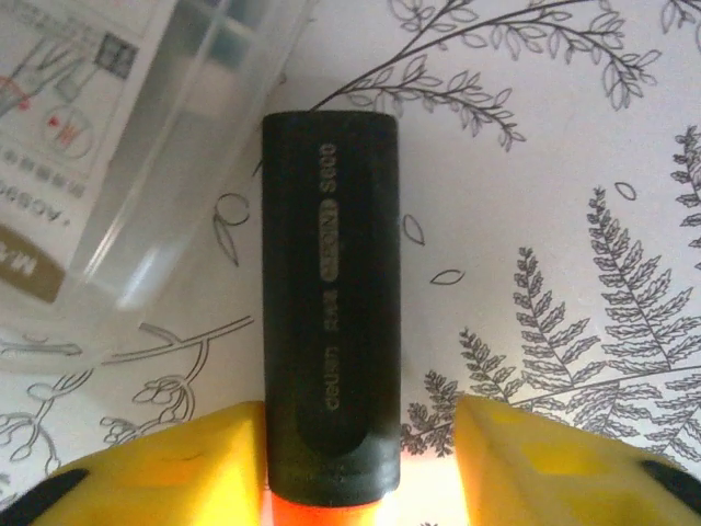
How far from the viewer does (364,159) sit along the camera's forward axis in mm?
75

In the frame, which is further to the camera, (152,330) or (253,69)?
(152,330)

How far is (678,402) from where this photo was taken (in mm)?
95

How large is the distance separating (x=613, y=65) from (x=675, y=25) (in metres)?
0.012

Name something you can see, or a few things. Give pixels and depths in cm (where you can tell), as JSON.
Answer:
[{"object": "clear plastic box", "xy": [164, 164]}, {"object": "marker", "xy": [332, 296], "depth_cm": 7.8}]

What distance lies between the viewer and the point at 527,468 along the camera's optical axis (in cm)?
6.4

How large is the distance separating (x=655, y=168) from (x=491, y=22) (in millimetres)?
43

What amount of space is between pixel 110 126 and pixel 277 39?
2.9 cm

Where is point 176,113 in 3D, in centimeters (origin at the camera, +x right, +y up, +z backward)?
(-2.6, 2.2, -6.3)

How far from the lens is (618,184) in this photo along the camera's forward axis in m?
0.084

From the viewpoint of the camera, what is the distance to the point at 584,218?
0.085 metres

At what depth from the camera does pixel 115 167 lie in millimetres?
64

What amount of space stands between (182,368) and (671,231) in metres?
0.107

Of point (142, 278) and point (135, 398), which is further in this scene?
point (135, 398)

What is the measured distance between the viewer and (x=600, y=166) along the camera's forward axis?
0.083 meters

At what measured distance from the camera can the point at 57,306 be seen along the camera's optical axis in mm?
71

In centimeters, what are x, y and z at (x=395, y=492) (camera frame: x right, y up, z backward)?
(0.9, -4.8, -8.9)
